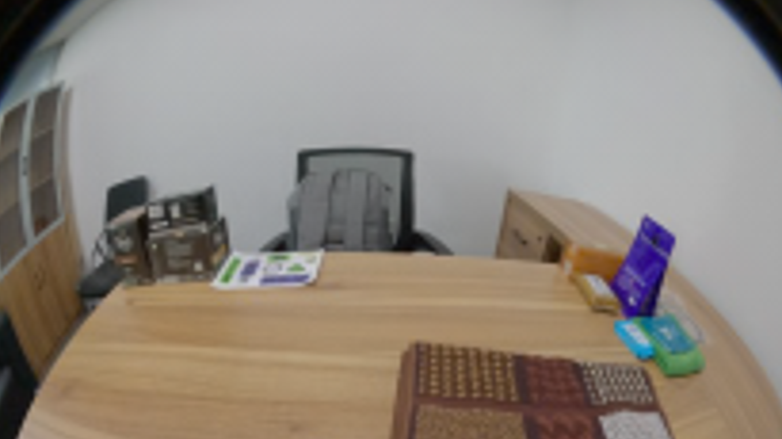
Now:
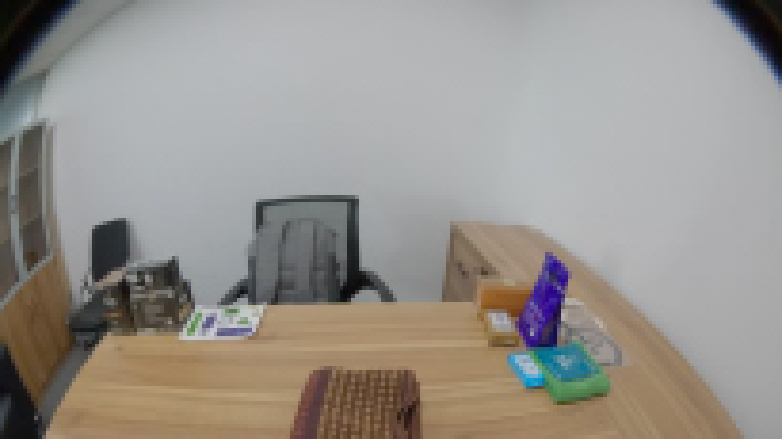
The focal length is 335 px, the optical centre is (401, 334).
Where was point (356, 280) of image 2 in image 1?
[410, 241]
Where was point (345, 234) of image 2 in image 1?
[399, 191]
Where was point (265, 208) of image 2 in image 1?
[308, 158]
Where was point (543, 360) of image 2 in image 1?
[649, 330]
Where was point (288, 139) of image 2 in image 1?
[330, 94]
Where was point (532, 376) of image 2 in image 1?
[642, 346]
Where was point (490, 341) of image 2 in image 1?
[591, 306]
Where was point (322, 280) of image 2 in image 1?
[375, 237]
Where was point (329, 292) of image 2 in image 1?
[382, 250]
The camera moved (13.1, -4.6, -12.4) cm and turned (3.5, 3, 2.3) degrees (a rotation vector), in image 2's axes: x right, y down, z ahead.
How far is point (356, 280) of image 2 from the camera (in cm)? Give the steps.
In image 1: (410, 241)
Lens distortion: small
Corrected for the turn = (410, 241) rotated by (-3.5, -3, -2.3) degrees = (389, 263)
Parallax in x = 389 - 356 = 33 px
Pixels from centre = 389 - 401 = -12 px
Depth = (focal length * move right - pixels from centre * move ahead) / parallax = (335 * 13.1 - (-12) * (-12.4)) / 33 = (4388.5 - 148.8) / 33 = 4239.7 / 33 = 128.5 cm
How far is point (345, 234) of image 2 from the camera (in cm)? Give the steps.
In image 1: (399, 191)
Lens distortion: too large to triangulate
Depth by eye: about 122.4 cm
